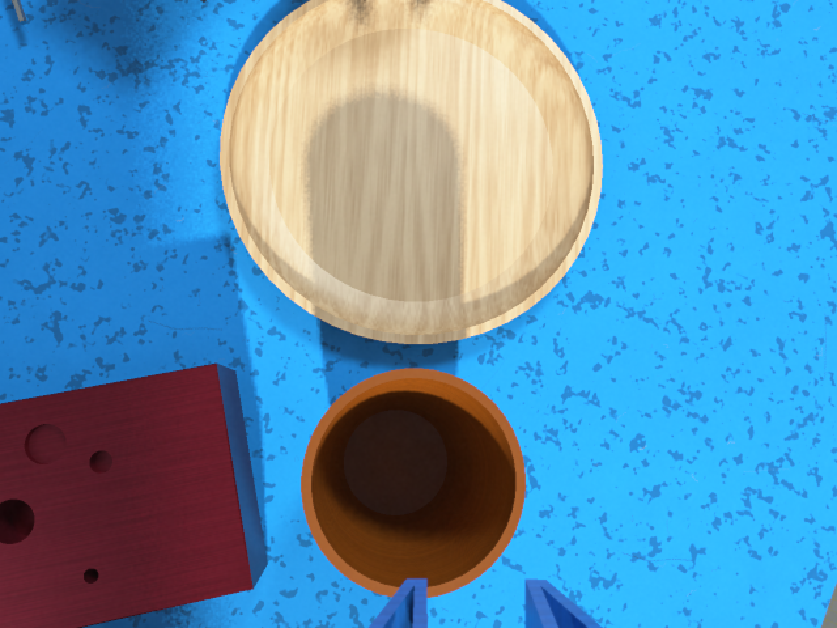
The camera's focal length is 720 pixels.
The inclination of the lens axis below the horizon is 80 degrees.
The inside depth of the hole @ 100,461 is 0.6 cm.
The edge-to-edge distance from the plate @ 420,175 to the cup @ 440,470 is 2.3 cm.
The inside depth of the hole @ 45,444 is 0.3 cm.
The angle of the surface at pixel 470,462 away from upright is 7 degrees.
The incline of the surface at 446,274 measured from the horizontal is 0 degrees.
